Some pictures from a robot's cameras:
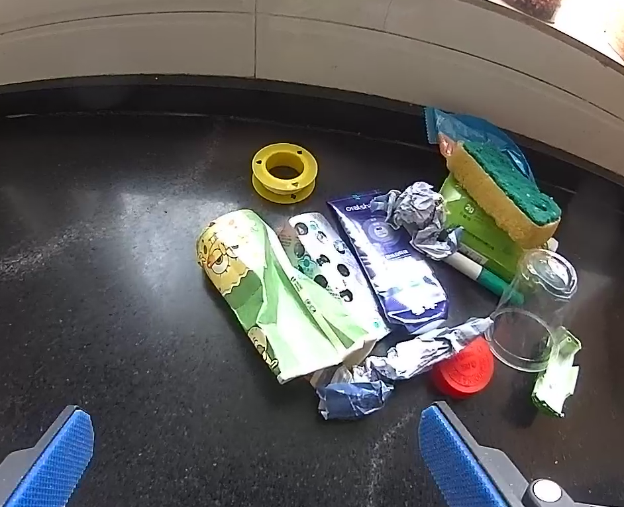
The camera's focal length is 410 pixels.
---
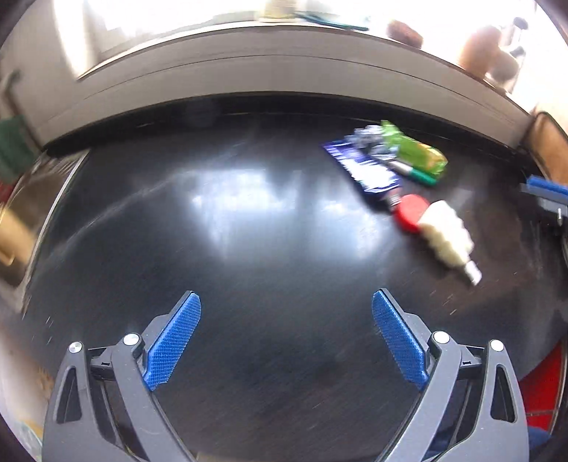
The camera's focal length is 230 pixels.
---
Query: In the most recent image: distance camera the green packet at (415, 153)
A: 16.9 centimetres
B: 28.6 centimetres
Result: B
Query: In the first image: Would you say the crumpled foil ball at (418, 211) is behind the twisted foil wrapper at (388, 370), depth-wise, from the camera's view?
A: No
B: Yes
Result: B
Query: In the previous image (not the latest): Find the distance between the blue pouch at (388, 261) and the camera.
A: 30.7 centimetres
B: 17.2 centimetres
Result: A
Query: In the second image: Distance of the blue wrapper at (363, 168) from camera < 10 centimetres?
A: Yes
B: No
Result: B
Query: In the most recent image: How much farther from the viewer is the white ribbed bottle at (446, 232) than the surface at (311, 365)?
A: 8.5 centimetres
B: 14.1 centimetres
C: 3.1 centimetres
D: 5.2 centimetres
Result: C
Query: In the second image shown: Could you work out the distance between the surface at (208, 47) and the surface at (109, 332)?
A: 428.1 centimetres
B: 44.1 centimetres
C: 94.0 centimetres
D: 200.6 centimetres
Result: B
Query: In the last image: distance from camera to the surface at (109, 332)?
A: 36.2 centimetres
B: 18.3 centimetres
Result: B
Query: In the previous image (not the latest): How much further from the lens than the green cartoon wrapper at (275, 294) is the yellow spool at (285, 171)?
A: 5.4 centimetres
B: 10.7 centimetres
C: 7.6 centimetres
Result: B
